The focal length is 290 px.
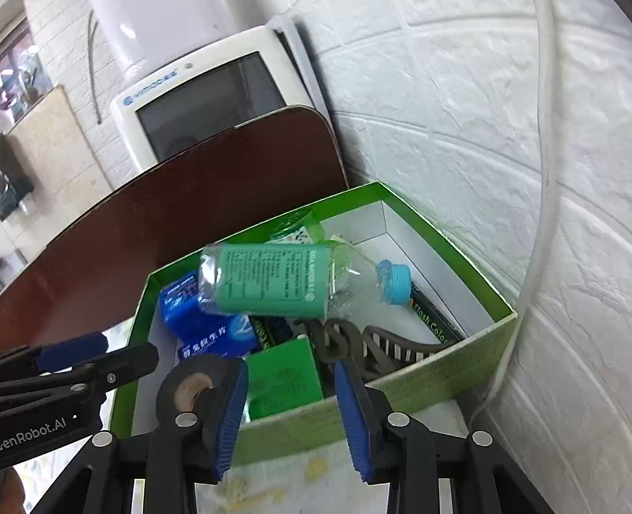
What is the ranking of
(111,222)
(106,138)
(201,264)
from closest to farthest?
(201,264)
(111,222)
(106,138)

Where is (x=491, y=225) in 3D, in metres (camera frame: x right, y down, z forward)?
(0.110, -0.023, 0.157)

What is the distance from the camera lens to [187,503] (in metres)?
0.04

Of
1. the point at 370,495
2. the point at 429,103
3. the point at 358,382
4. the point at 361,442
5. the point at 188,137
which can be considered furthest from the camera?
the point at 188,137

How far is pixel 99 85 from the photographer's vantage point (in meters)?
0.52

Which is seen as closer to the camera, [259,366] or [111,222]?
[259,366]

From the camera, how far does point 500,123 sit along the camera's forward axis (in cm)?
11.4

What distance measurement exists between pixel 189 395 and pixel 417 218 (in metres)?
0.23

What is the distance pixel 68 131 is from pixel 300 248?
0.84 m

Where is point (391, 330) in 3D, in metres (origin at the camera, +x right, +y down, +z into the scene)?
(0.063, 0.060, 0.229)

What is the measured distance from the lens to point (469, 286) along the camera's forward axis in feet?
0.59

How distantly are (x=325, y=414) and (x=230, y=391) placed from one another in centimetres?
6.8

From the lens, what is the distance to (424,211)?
9.25 inches

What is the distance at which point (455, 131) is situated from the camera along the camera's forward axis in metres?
0.15

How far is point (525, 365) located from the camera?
0.498 feet

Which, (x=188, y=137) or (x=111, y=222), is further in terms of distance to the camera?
(x=188, y=137)

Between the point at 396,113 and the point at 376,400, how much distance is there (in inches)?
8.10

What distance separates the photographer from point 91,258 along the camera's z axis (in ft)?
0.87

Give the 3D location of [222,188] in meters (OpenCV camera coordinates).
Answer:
(-0.095, -0.073, 0.282)

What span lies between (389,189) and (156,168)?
237mm

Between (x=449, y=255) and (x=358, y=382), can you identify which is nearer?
(x=358, y=382)

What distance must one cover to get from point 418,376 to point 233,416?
9.6 centimetres

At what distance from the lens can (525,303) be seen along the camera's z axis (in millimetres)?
138
